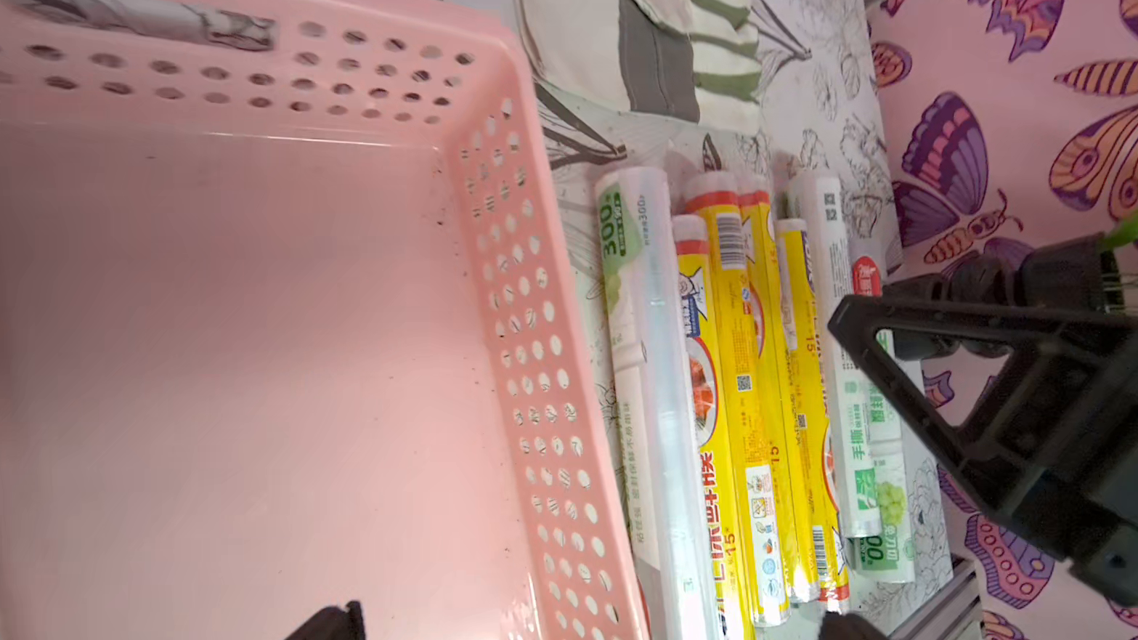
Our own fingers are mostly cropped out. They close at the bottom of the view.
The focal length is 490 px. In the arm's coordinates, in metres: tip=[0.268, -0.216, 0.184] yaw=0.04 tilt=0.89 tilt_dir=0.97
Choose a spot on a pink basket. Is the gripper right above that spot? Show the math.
Pink basket: at (279, 410)
Going straight down, the gripper lands at: (380, 539)
Error right in the image: about -0.045 m
Error up in the image: about 0.053 m
Image right, in the arm's axes = (cos(yaw), sin(yaw)) = (cos(0.04), sin(0.04)) = (0.999, 0.040)
Image up, in the arm's axes = (-sin(yaw), cos(yaw)) = (-0.040, 0.999)
Move = error right * image right + error up * image up = -0.045 * (0.999, 0.040) + 0.053 * (-0.040, 0.999) = (-0.047, 0.051) m
Target = tip + move = (0.268, -0.216) + (-0.047, 0.051) = (0.221, -0.165) m
Distance to move = sqrt((-0.047)^2 + 0.051^2) = 0.069 m
Lined up (within 0.02 m)? 0.069 >= 0.02, so no
